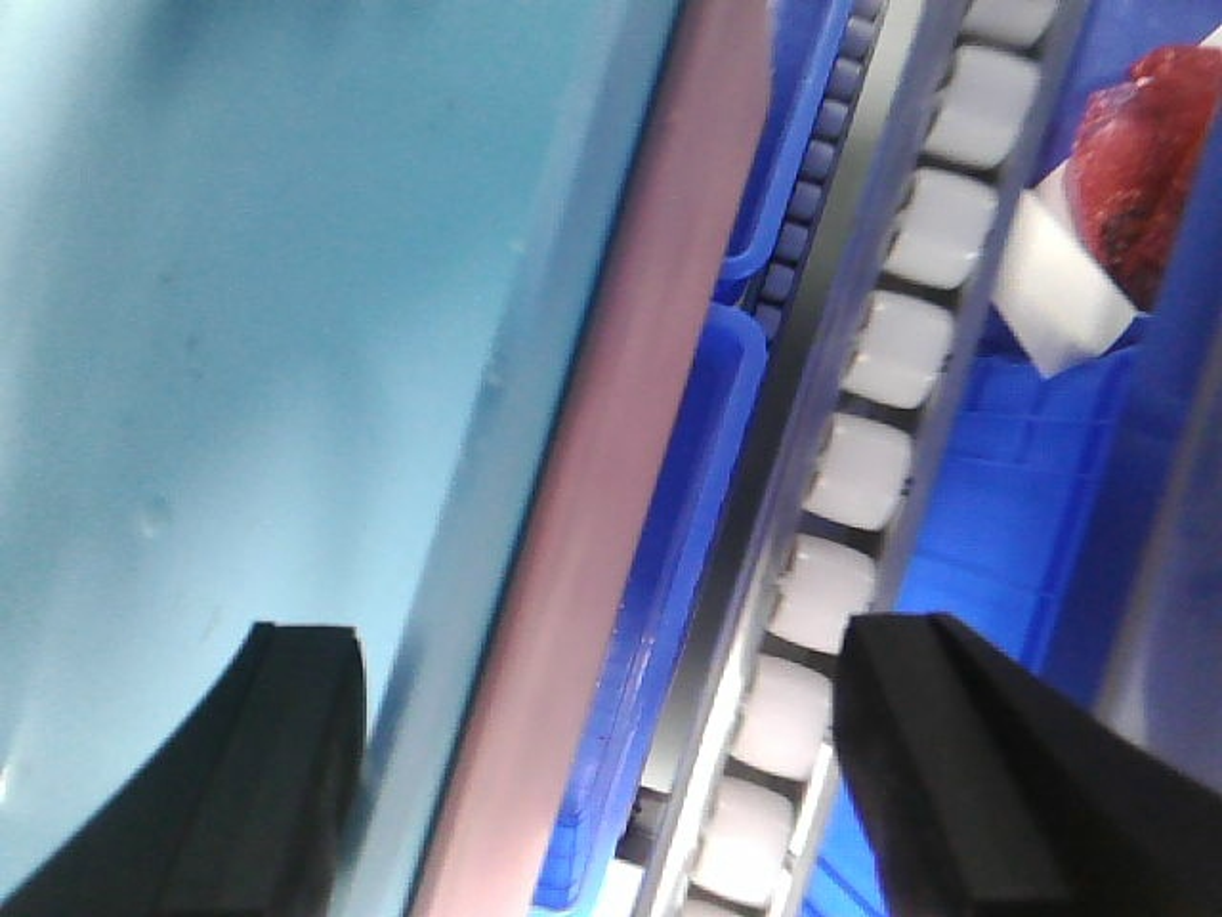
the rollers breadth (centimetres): 2.5
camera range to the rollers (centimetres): 25.5
